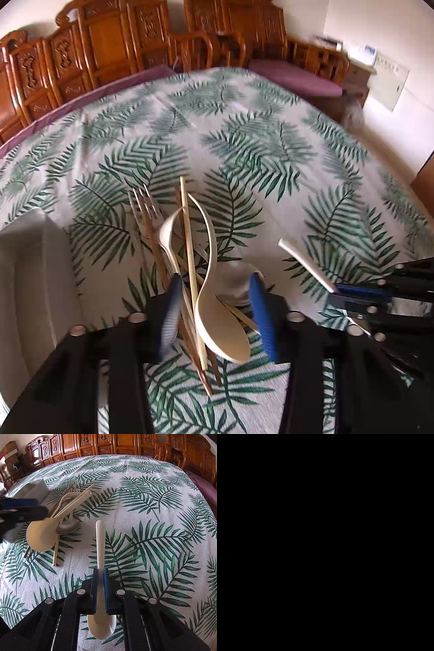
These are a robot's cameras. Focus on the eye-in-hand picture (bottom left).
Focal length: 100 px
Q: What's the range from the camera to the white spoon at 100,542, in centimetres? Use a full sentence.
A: The estimated depth of the white spoon at 100,542 from the camera is 13cm.
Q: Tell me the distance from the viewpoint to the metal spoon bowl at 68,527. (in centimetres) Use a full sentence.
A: From the lens, the metal spoon bowl at 68,527 is about 15cm away.
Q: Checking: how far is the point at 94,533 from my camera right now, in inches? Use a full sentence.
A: From the viewpoint of this photo, the point at 94,533 is 6in away.
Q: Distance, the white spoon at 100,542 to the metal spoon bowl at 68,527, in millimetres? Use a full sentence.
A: Going straight from the white spoon at 100,542 to the metal spoon bowl at 68,527 covers 62mm.
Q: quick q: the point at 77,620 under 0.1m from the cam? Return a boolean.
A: true
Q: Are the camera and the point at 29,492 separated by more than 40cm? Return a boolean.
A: false
